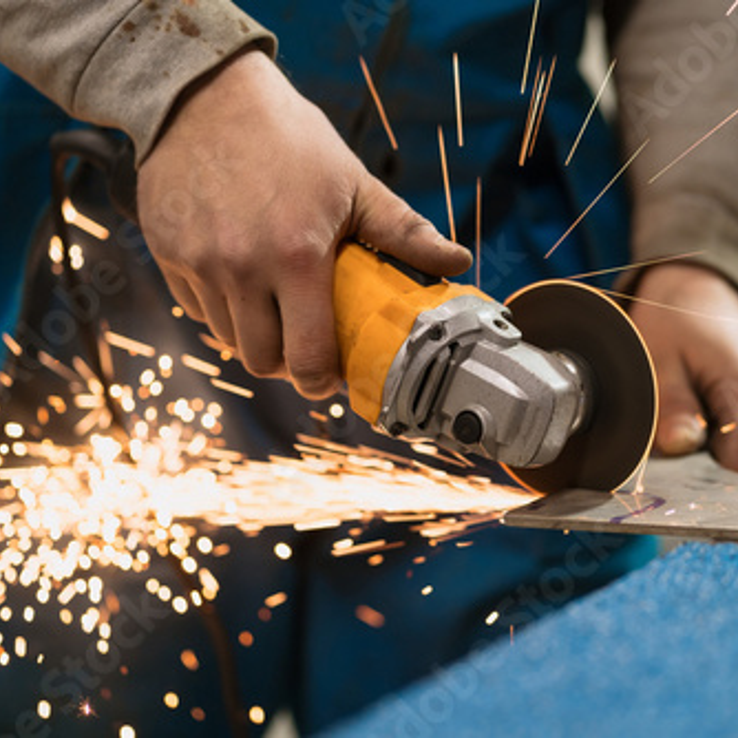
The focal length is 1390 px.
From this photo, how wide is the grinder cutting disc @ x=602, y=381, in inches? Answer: 4.7
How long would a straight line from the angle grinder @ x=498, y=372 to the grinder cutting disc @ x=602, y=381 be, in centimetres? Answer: 8.0
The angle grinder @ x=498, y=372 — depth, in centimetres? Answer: 73.4
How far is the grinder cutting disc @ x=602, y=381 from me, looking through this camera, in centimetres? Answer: 78.5
